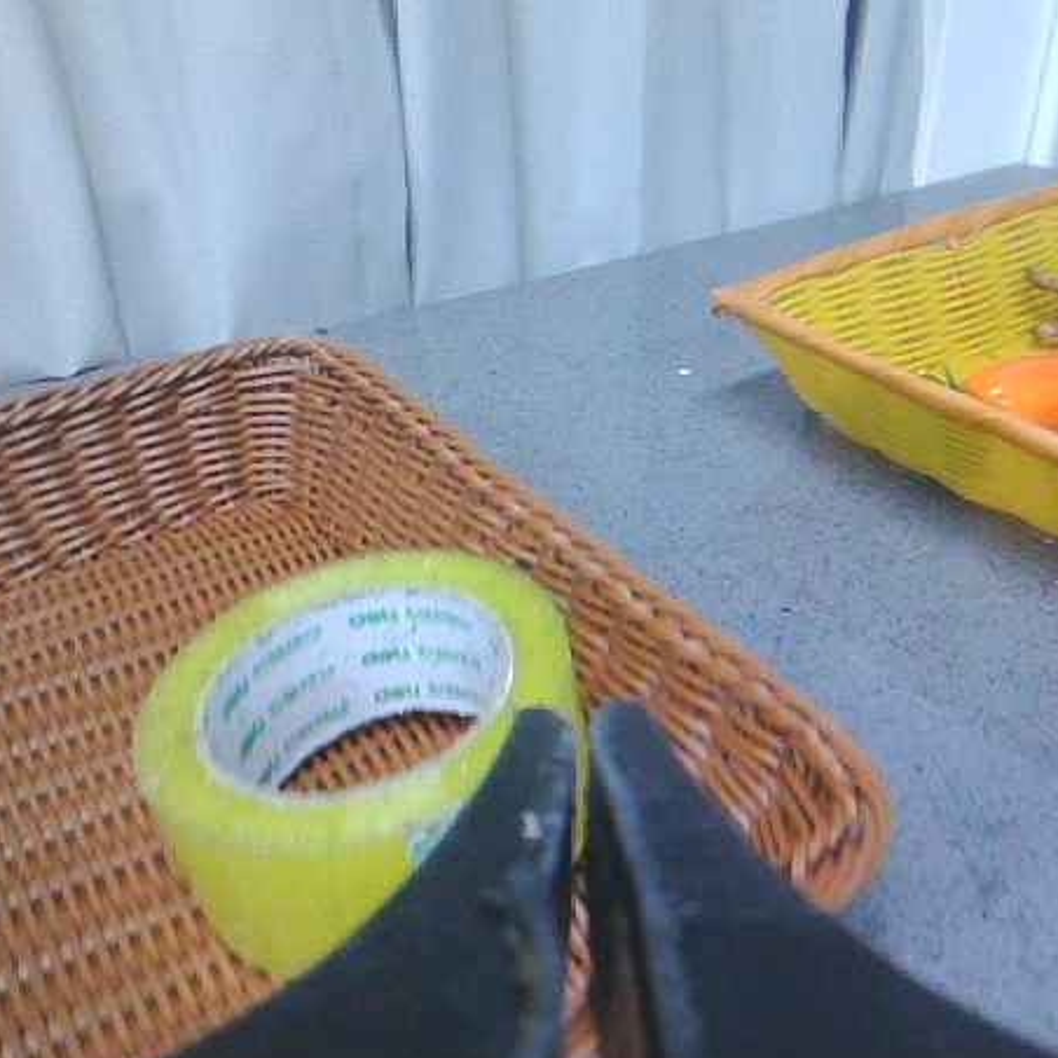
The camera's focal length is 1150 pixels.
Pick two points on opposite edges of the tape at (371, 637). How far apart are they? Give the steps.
Actual size ≈ 11.2 cm
Edges: (180, 867), (513, 569)
Apparent size = √((513 − 180)² + (867 − 569)²) = 447 px
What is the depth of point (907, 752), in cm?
36.2
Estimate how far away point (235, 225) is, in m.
0.598
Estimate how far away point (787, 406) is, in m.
0.562
